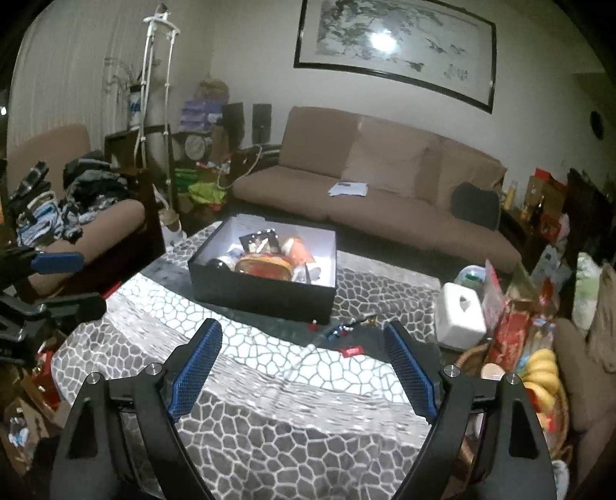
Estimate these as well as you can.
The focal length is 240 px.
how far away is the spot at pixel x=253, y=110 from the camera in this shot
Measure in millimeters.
Maybe 1749 millimeters.

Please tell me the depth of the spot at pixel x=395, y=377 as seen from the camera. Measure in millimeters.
The camera is 419 millimeters from the spot at pixel x=395, y=377.

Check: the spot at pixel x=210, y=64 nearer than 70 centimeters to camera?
nope

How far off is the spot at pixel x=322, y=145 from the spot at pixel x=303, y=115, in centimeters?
Just about 32.3 centimeters.

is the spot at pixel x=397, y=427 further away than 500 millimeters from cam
nope

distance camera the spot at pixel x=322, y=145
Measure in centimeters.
The depth is 162.7 centimeters.

